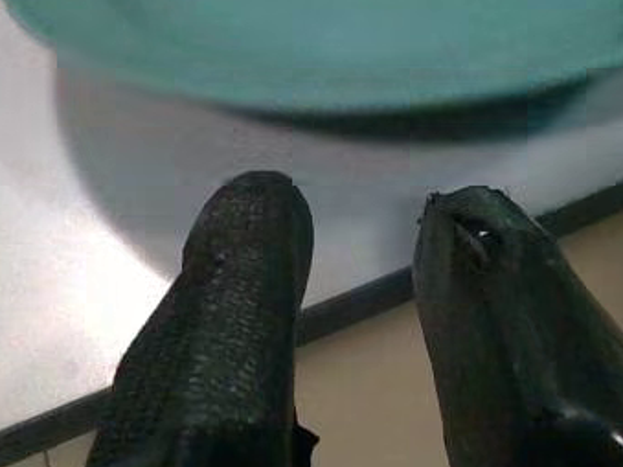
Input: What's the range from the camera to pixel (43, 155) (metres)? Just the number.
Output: 0.190
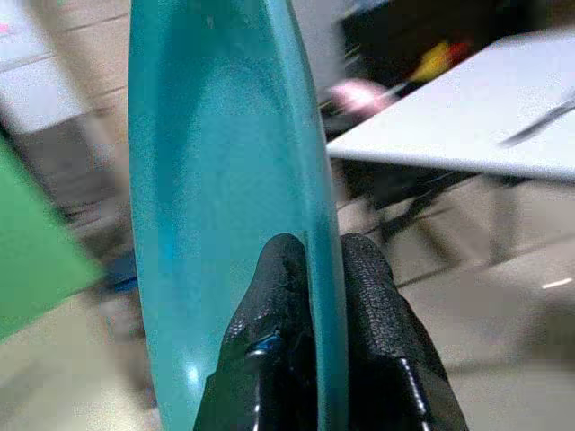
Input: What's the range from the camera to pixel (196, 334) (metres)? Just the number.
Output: 0.185
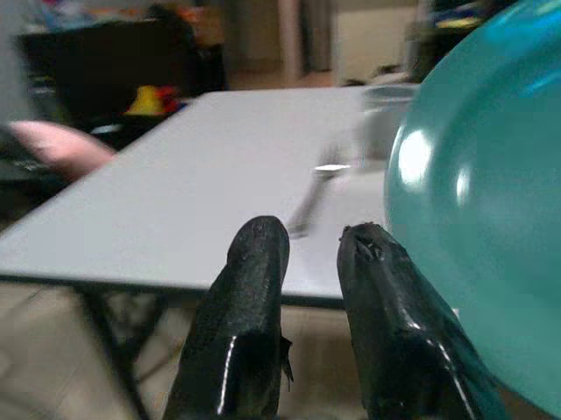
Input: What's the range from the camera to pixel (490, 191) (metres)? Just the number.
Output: 0.172
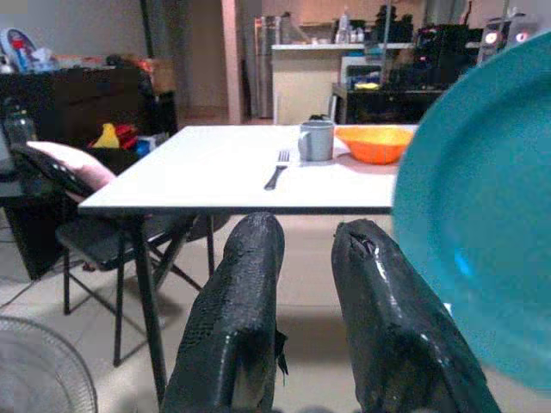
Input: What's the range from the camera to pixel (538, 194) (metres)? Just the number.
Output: 0.187
